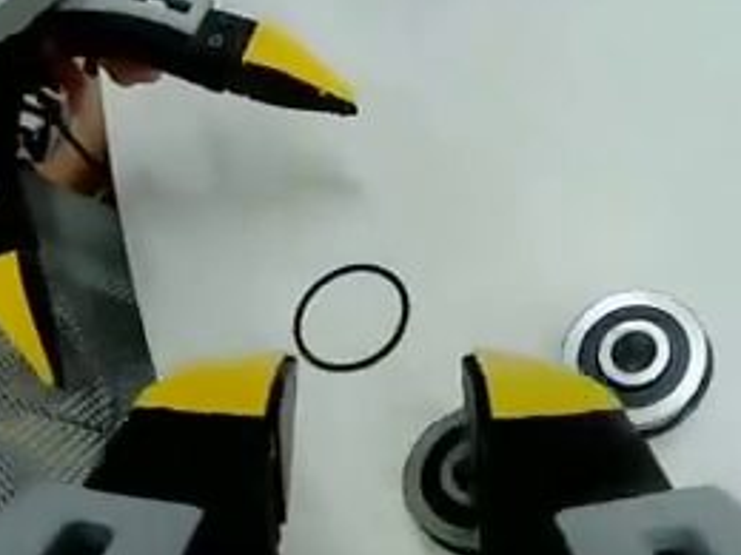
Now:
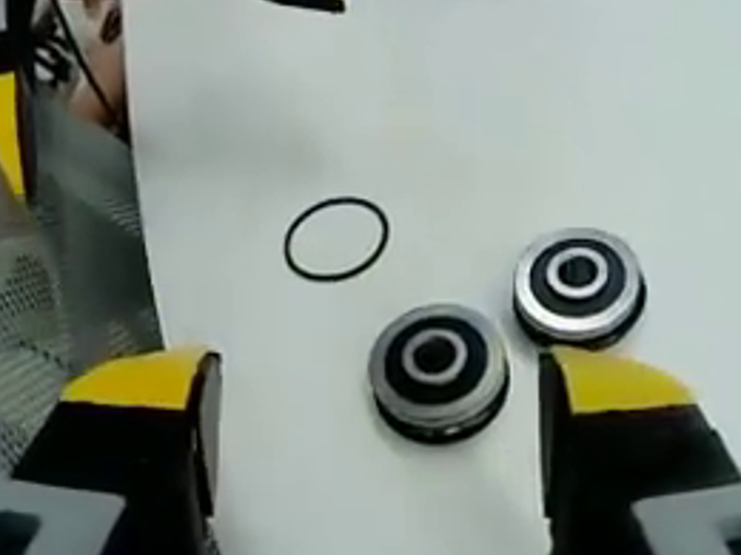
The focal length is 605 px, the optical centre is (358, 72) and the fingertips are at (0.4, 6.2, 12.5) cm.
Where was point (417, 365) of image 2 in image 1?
[457, 484]
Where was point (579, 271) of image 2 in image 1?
[636, 350]
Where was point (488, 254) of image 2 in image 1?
[518, 322]
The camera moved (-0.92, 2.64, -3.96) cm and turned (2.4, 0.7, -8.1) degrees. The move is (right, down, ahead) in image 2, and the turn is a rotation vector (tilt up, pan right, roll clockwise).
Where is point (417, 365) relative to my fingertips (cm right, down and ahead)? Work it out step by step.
In image 1: (457, 484)
Lens distortion: too large to triangulate
Estimated depth ≈ 16.4 cm
Right of the camera ≈ 1.7 cm
Down from the camera ≈ 8.7 cm
From the fingertips = (right, down, depth) − fingertips = (1.7, 8.7, 16.4) − (0.4, 6.2, 12.5) = (1.3, 2.5, 3.9) cm
Between the fingers? no
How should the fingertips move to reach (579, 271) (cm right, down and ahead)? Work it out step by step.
In image 1: (636, 350)
Lens distortion: too large to triangulate
Estimated depth ≈ 17.5 cm
Right of the camera ≈ 7.0 cm
Down from the camera ≈ 6.3 cm
From the fingertips = (right, down, depth) − fingertips = (7.0, 6.3, 17.5) − (0.4, 6.2, 12.5) = (6.6, 0.1, 5.0) cm
Between the fingers? no
